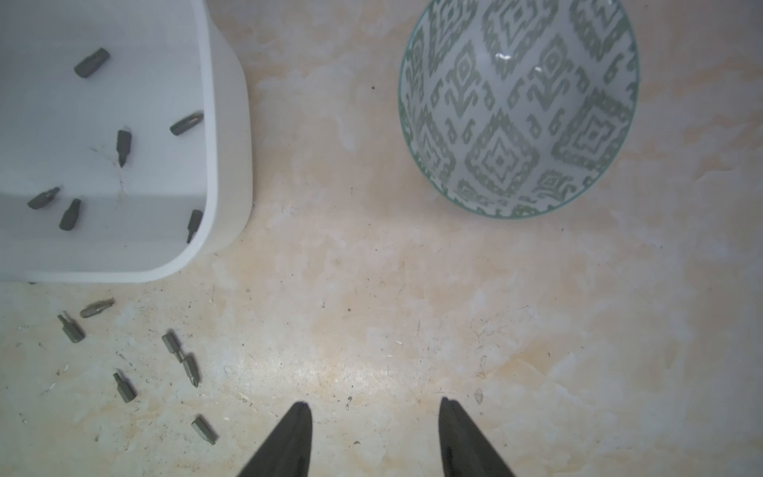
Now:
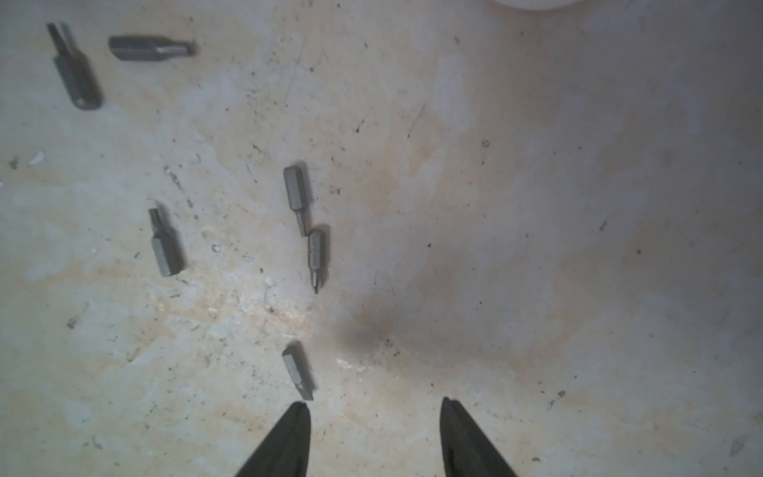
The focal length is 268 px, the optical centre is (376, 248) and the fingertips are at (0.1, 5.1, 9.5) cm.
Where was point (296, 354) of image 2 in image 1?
[200, 421]
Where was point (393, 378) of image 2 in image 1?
[254, 418]
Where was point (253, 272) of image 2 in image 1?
[167, 386]
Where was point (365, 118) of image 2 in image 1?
[191, 300]
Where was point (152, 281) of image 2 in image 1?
[125, 406]
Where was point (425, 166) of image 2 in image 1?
[225, 310]
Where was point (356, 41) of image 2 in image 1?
[175, 272]
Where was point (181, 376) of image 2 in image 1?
[151, 450]
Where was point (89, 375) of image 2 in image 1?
[110, 463]
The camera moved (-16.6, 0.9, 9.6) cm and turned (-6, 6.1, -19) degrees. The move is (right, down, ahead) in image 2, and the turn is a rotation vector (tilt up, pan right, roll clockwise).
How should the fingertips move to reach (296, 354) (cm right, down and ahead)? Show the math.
In image 1: (200, 421)
Lens distortion: small
Without the rotation = (200, 421) rotated by (6, -6.1, 19) degrees = (121, 325)
Shift in x = 121 - 296 = -175 px
Pixels from centre = 121 - 376 = -255 px
Depth = (focal length * move right - pixels from centre * move ahead) / shift = (268 * (-16.6) - (-255) * 9.6) / (-175) = (-4448.8 - (-2448)) / (-175) = -2000.8 / (-175) = 11.4 cm
Right of the camera ≈ -3.4 cm
Down from the camera ≈ 4.2 cm
Offset = (right, down, depth) - fingertips = (-3.4, 4.2, 11.4) - (0.1, 5.1, 9.5) = (-3.5, -0.9, 1.9) cm
If I closed now, would that point be between the fingertips? no
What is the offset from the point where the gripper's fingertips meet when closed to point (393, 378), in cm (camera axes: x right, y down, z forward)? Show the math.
In image 1: (254, 418)
Lens distortion: small
Without the rotation = (254, 418) rotated by (6, -6.1, 19) degrees = (180, 338)
Shift in x = 180 - 393 = -213 px
Pixels from centre = 180 - 376 = -196 px
Depth = (focal length * move right - pixels from centre * move ahead) / shift = (268 * (-16.6) - (-196) * 9.6) / (-213) = (-4448.8 - (-1881.6)) / (-213) = -2567.2 / (-213) = 12.1 cm
Right of the camera ≈ 0.7 cm
Down from the camera ≈ 5.4 cm
Offset = (right, down, depth) - fingertips = (0.7, 5.4, 12.1) - (0.1, 5.1, 9.5) = (0.6, 0.3, 2.6) cm
If I closed now, would that point be between the fingertips? no
